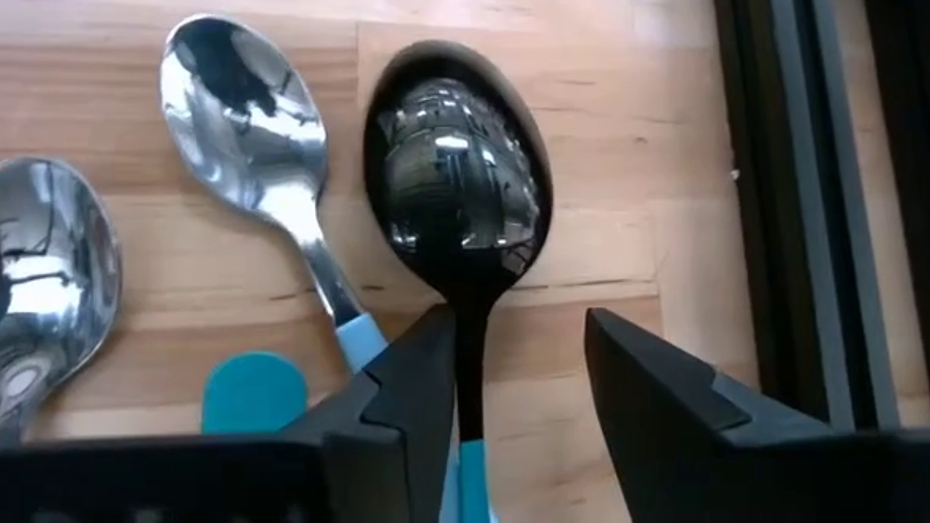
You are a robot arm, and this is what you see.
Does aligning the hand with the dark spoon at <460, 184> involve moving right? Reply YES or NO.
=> NO
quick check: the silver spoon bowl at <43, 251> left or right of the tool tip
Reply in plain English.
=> To grasp the silver spoon bowl at <43, 251>, the jaws have to slide left.
